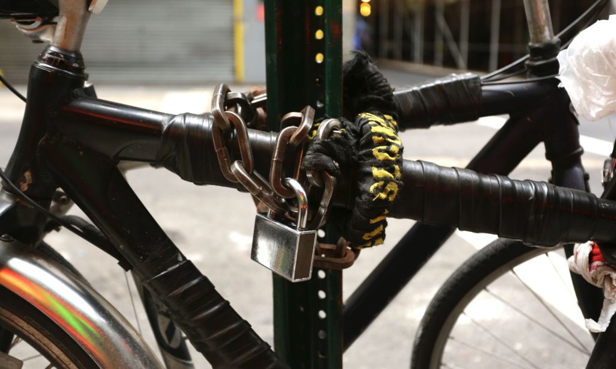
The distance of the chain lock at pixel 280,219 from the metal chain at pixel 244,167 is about 0.063 metres.
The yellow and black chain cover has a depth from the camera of 0.919 metres.
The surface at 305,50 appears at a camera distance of 1.038 metres.
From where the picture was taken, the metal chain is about 0.917 metres away.
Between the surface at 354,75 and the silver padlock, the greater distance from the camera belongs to the surface at 354,75.
